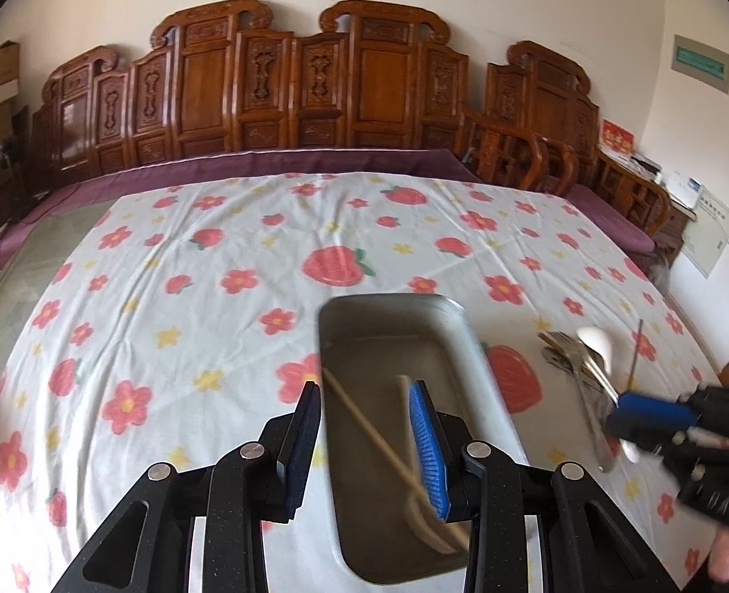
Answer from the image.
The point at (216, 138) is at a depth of one hundred three centimetres.
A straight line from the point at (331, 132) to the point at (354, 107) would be fourteen centimetres long.
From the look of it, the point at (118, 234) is forty-one centimetres from the camera.
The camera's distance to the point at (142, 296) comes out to thirty-one centimetres.
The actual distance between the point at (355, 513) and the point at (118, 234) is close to fifty-three centimetres.
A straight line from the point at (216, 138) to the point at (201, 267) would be ninety-seven centimetres long.
